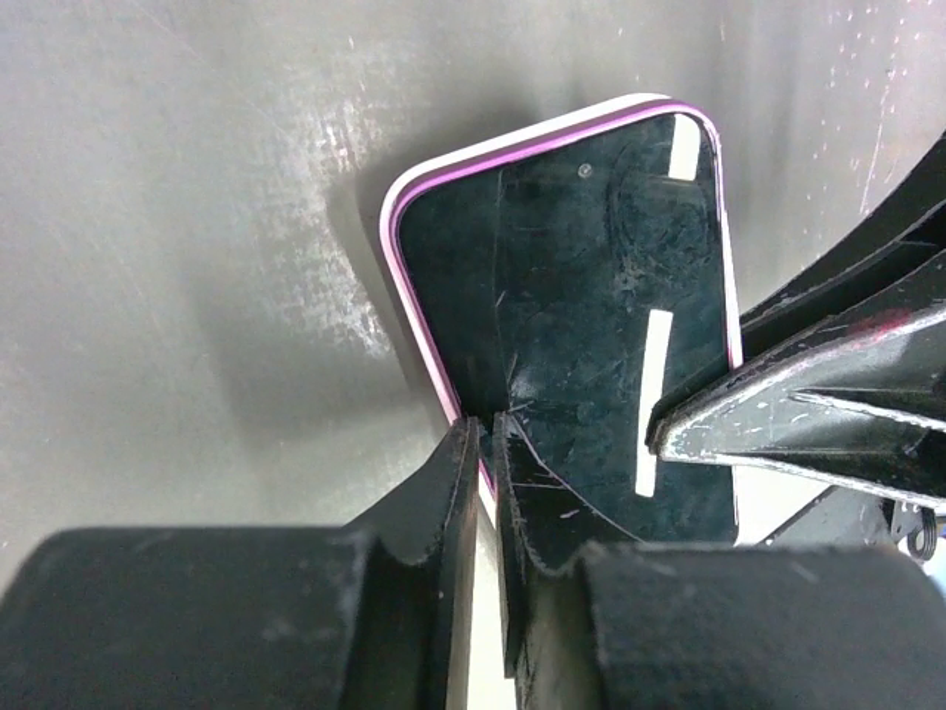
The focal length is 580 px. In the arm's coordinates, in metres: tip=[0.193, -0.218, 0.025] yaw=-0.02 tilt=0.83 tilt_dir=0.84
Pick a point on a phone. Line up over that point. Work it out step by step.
Phone: pixel (559, 255)
Going straight down, the gripper lands at: (454, 414)
Offset right in the picture ≈ 0.014 m
Offset up in the picture ≈ 0.044 m
Picture right, in the arm's axes = (cos(yaw), sin(yaw)) = (cos(-0.02), sin(-0.02)) = (1.000, -0.020)
Picture up, in the arm's axes = (-sin(yaw), cos(yaw)) = (0.020, 1.000)
Move = offset right × picture right + offset up × picture up = 0.014 × (1.000, -0.020) + 0.044 × (0.020, 1.000) = (0.015, 0.044) m
Goal = tip + move = (0.193, -0.218) + (0.015, 0.044) = (0.208, -0.174) m
Length of the move = √(0.015² + 0.044²) = 0.046 m
Already lined up (within 0.02 m)? 0.046 ≥ 0.02, so no
